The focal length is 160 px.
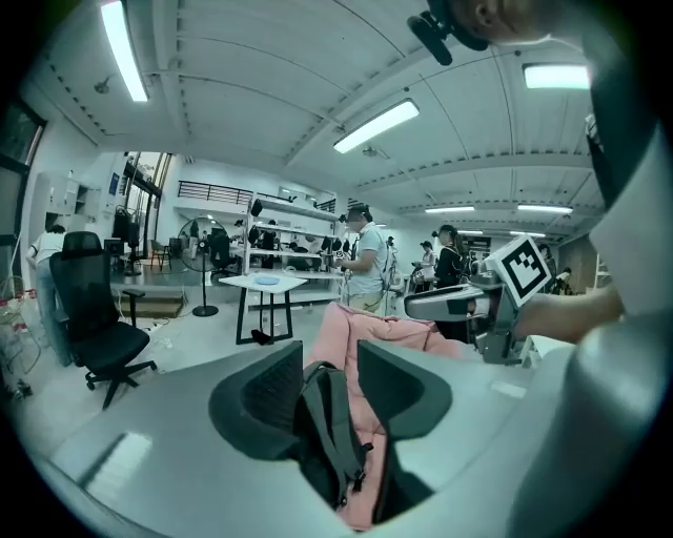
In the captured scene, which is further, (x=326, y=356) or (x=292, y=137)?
(x=292, y=137)

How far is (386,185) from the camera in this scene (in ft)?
10.825

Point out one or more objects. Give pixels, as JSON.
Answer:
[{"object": "backpack", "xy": [328, 436]}]

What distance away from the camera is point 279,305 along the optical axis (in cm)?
281.9

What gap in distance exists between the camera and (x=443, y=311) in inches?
6.46

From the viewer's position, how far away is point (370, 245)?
124.1cm

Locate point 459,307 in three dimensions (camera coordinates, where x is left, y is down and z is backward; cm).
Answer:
(-14.8, 4.9, -15.4)

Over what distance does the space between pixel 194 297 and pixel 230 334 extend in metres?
1.469

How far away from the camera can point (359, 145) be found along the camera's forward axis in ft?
7.329

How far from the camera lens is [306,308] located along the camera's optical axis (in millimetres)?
2983

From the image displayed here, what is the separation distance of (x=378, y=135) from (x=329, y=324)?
8.616 ft

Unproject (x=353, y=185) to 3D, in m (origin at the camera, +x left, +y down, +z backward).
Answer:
(-0.565, -2.123, -3.894)

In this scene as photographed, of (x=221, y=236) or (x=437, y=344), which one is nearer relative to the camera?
(x=437, y=344)

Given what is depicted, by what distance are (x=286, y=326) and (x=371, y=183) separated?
3.643 meters

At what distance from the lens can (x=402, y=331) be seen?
2.159 ft

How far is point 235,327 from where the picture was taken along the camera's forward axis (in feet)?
6.085

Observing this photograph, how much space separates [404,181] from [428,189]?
0.930 meters
